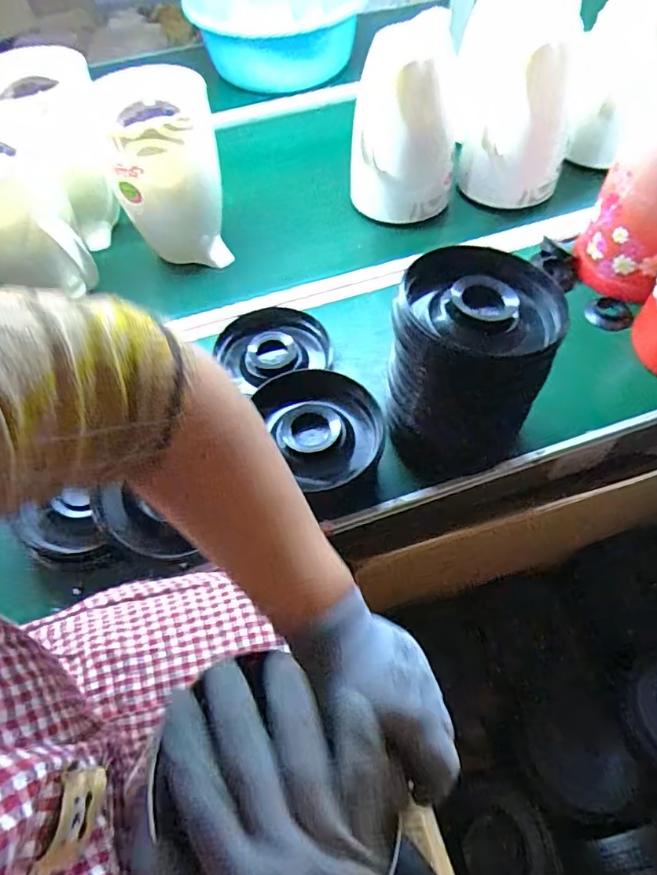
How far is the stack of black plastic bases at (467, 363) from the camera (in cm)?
57.1
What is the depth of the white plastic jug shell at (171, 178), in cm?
77.1
